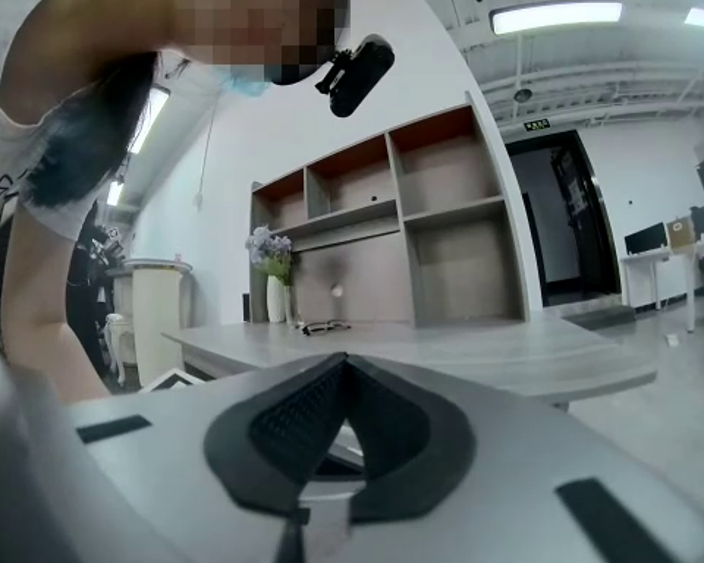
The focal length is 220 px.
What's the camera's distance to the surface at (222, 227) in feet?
Approx. 4.3 feet.
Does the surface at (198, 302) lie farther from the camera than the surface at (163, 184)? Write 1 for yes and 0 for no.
0
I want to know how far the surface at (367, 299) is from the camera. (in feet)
Approx. 2.3 feet.
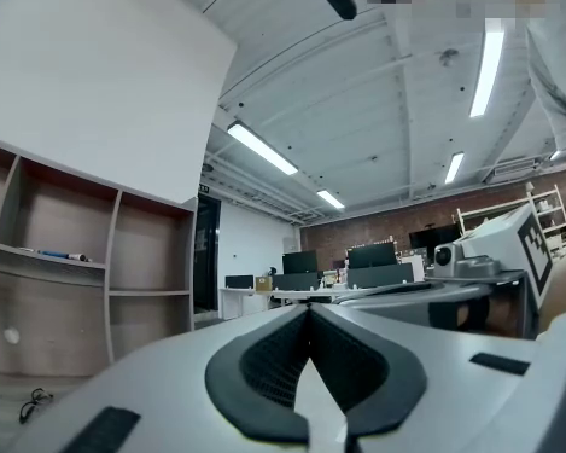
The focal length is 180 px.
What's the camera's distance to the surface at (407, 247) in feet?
Approx. 12.0 feet.
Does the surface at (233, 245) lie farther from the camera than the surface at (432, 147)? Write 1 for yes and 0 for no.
1
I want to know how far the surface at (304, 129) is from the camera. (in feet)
Approx. 7.1 feet.
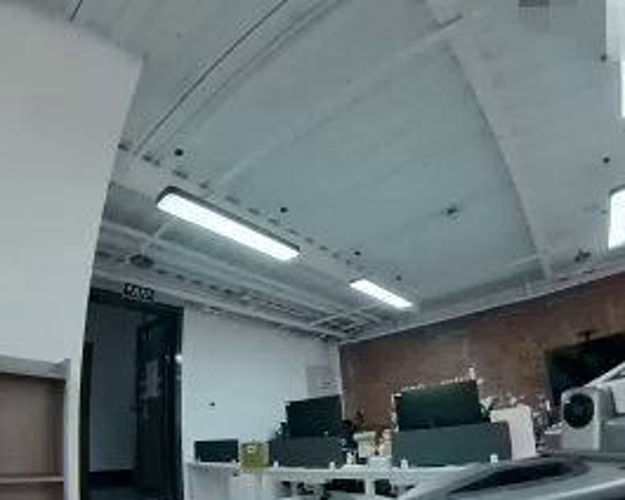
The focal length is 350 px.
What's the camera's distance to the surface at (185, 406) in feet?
Approx. 11.4 feet.
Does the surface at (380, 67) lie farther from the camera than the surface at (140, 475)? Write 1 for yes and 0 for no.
0
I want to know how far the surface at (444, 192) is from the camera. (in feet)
Approx. 9.2 feet.
